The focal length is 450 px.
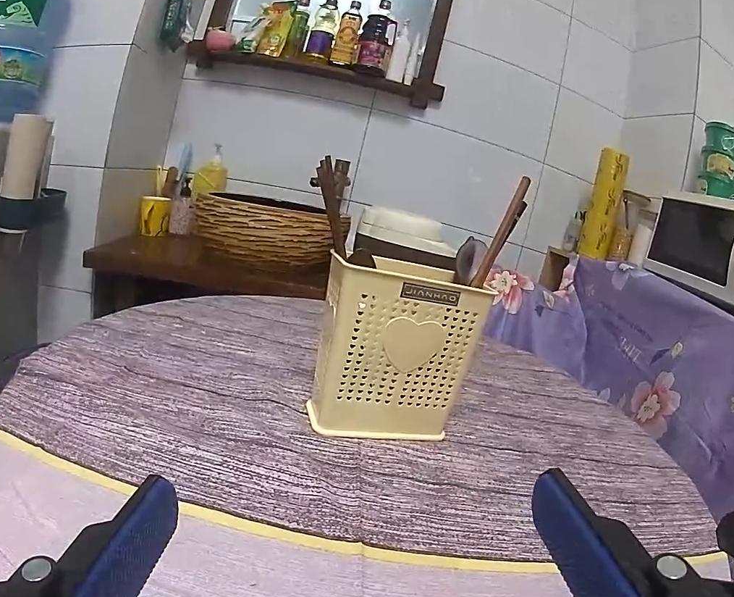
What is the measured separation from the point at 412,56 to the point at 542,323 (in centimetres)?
84.9

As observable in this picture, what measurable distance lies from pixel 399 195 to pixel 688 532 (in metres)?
1.19

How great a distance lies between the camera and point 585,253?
124.4 cm

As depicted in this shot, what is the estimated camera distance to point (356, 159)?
1305 mm

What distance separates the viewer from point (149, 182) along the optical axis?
1135 millimetres

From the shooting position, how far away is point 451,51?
124.3 cm

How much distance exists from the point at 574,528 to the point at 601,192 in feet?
4.46

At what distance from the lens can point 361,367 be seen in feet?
1.21

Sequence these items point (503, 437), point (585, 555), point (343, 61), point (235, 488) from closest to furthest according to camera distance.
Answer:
point (585, 555), point (235, 488), point (503, 437), point (343, 61)

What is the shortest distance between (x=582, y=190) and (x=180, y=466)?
1519 millimetres

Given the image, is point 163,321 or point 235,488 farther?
point 163,321

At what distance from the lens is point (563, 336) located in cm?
99.5

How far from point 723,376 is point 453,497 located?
68.1cm

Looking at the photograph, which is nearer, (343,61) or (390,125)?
(343,61)

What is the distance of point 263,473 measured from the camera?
0.30m

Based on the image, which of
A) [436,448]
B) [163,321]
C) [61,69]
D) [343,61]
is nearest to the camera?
[436,448]

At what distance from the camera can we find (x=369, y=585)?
223mm

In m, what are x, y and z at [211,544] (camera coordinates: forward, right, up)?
(0.225, -0.094, -0.146)

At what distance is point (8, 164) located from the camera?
24.16 inches

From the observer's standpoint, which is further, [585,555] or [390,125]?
[390,125]

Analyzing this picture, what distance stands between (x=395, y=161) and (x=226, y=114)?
536 mm

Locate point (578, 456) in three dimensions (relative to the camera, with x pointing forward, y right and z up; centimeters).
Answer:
(43.3, 23.9, -17.0)

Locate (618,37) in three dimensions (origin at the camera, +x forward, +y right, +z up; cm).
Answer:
(126.4, 94.1, 101.4)
